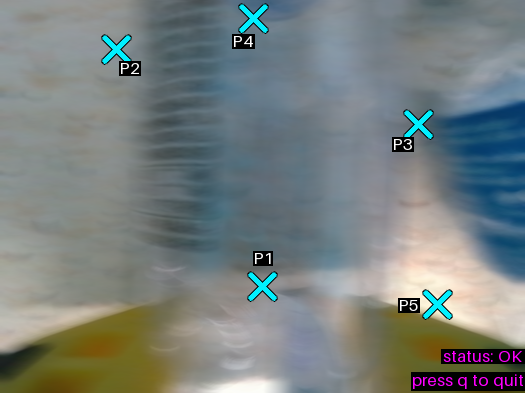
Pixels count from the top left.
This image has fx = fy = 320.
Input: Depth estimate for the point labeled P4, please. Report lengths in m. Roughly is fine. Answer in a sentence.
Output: From where the picture was taken, the point labeled P4 is about 0.10 meters away.
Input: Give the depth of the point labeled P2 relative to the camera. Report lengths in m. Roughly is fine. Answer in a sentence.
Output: The camera sees the point labeled P2 at a depth of 0.09 meters.
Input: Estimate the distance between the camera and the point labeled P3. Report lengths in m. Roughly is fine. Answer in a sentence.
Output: Along the camera's viewing axis, the point labeled P3 is 0.10 meters out.
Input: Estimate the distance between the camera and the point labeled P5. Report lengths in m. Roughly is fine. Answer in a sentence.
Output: The z-distance from the camera to the point labeled P5 is 0.11 meters.
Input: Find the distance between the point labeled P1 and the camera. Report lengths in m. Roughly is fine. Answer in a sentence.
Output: The camera is separated from the point labeled P1 by 0.11 meters.
